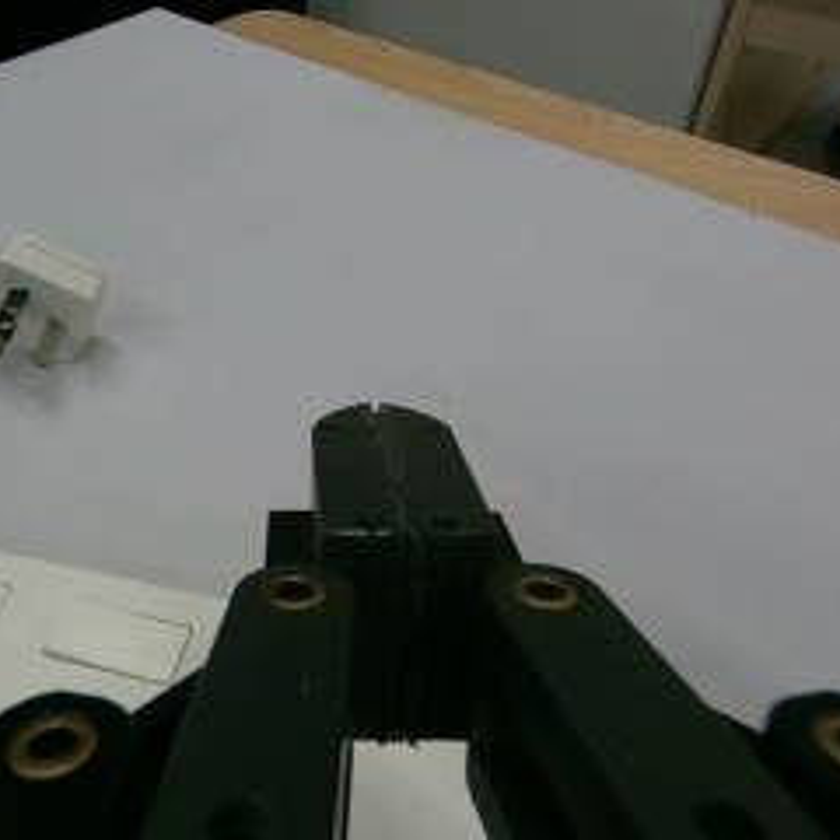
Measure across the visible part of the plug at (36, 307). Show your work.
Real span ≈ 3.2 cm
Opposite edges: (25, 340), (58, 248)
Span in pixels = √((58 − 25)² + (340 − 248)²) = 98 px
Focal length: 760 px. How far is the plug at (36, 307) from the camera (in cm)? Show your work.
Depth = focal length × real span / span in pixels = 760 × 3.2 / 98 = 24.8 cm
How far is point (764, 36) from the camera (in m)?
1.128
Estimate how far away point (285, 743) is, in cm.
5.2
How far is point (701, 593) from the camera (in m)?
0.192
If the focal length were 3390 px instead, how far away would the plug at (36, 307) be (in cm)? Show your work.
Depth = focal length × real span / span in pixels = 3390 × 3.2 / 98 = 110.7 cm
